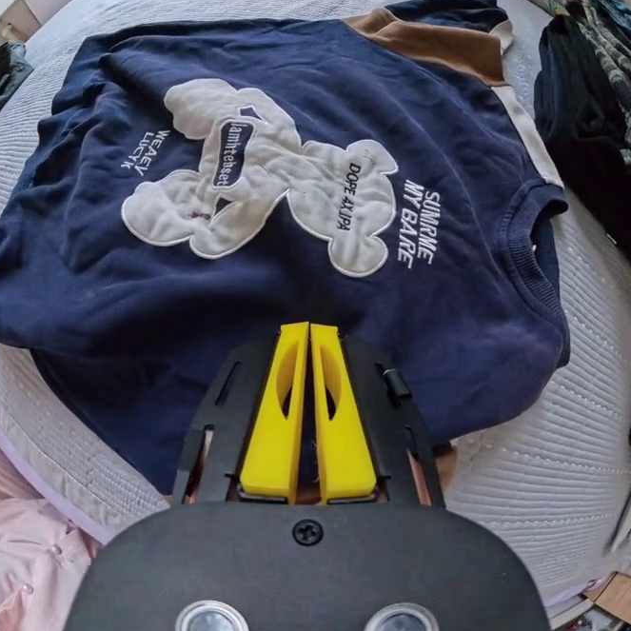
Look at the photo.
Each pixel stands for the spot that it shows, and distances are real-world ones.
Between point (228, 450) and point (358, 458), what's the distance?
Approx. 1.4 inches.
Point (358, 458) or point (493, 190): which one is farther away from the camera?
Point (493, 190).
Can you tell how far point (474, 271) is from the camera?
Approx. 6.0 inches.
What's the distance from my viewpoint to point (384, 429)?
Approx. 2.8 inches.
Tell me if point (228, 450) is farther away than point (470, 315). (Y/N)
N.
